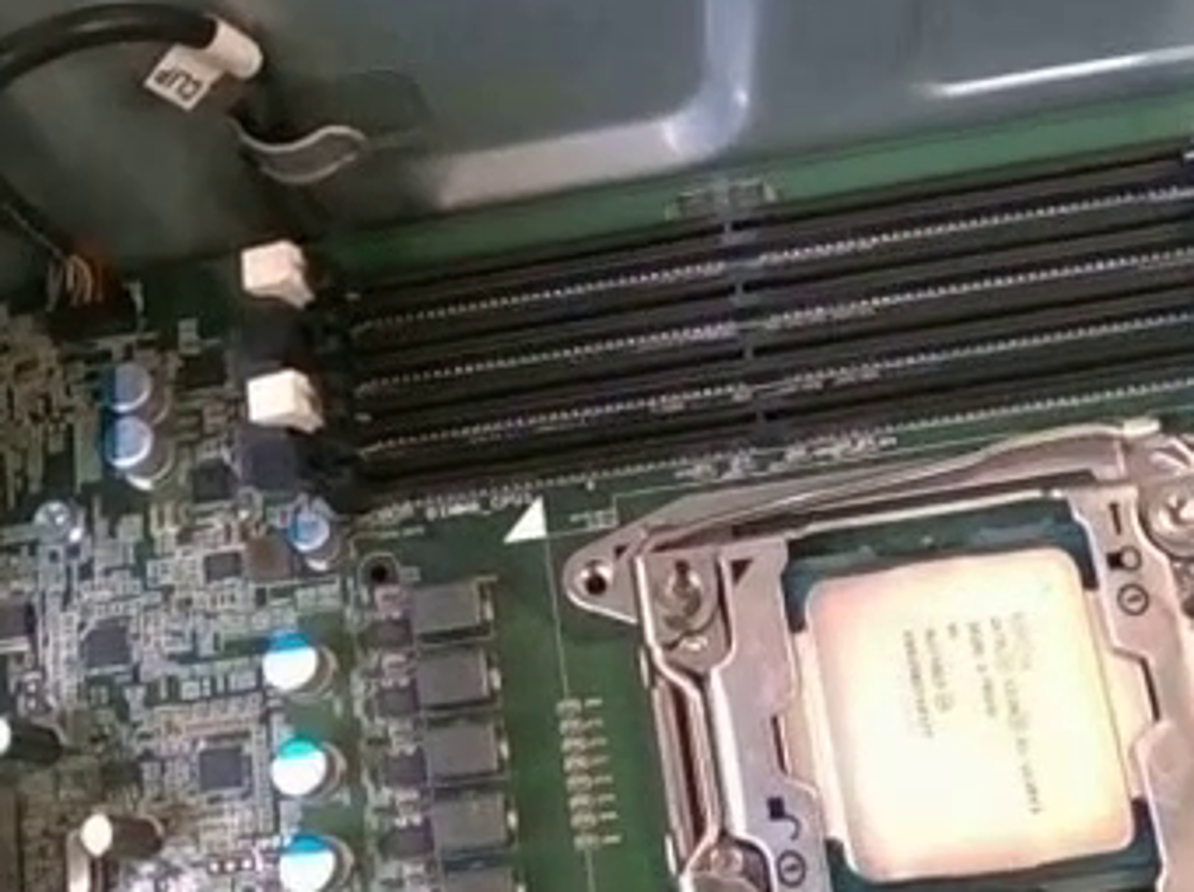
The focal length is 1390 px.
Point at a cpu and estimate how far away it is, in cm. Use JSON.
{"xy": [971, 715], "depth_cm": 18.5}
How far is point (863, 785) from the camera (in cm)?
18.5
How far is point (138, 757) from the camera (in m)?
0.20
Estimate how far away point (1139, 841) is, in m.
0.18
